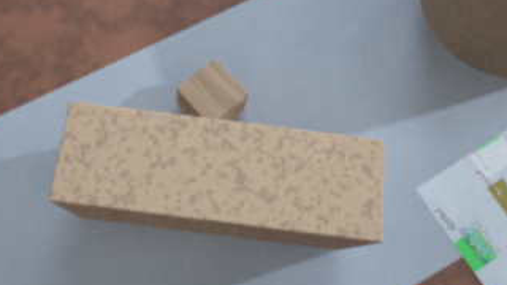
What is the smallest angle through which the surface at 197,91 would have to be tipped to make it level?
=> 0°
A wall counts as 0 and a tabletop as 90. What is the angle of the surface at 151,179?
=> 90°
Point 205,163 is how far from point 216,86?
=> 8.7 cm
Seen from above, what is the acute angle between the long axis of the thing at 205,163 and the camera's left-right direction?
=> 5°
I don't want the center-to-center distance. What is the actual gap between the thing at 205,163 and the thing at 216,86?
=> 1.1 cm
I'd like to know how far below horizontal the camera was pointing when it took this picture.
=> 74°
